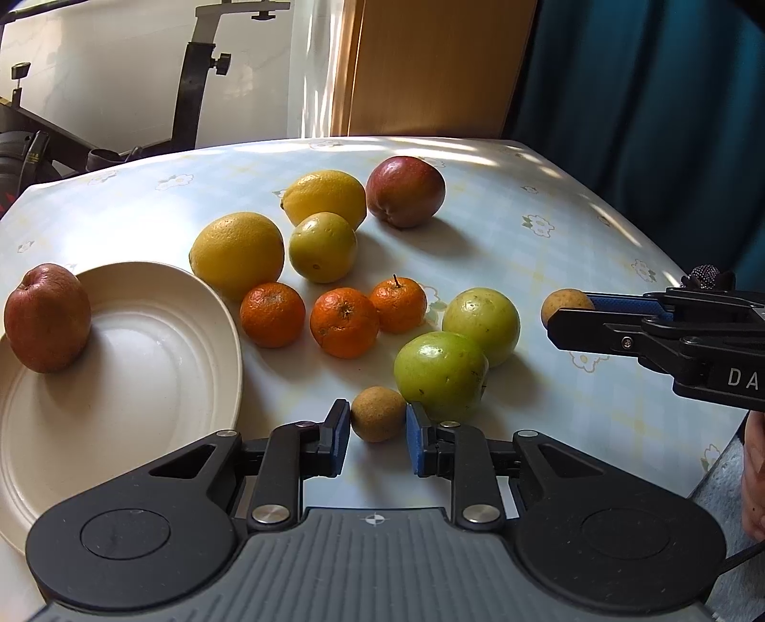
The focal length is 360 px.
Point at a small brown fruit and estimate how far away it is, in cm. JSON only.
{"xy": [377, 414], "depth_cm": 15.5}
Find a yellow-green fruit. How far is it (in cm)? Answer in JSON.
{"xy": [322, 246], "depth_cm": 22.5}
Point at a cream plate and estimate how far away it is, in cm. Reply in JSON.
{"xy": [143, 383], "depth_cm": 17.1}
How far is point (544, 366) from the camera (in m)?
0.225
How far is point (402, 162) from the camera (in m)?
0.279
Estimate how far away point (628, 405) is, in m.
0.210
